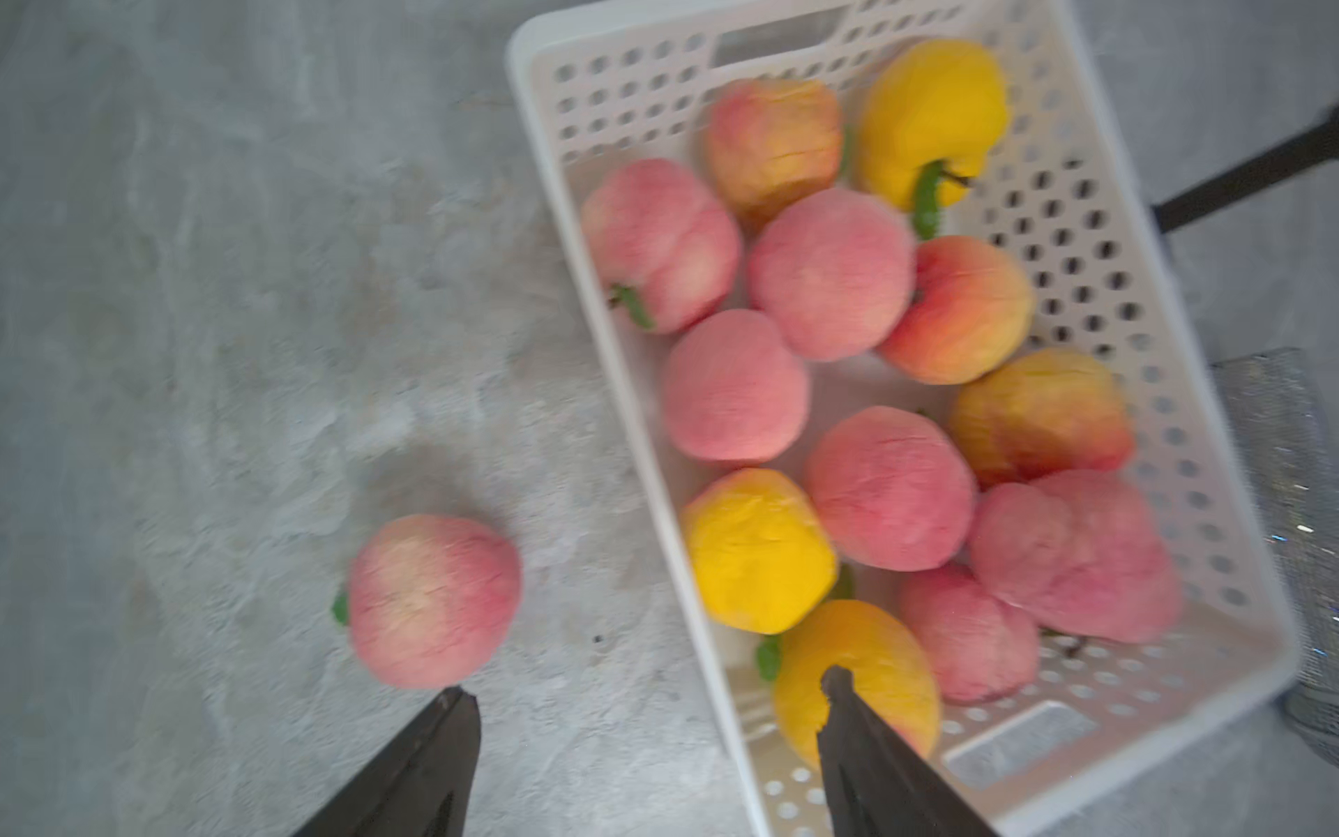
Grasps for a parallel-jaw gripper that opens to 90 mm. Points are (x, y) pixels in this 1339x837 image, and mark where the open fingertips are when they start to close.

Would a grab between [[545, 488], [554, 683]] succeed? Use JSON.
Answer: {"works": false, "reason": "misses"}

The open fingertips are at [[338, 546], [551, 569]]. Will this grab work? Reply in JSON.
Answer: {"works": true}

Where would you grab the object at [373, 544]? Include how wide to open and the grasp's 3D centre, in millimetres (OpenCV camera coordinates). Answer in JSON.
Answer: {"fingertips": [[385, 497], [497, 681]], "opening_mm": 89, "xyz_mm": [-92, 63, 202]}

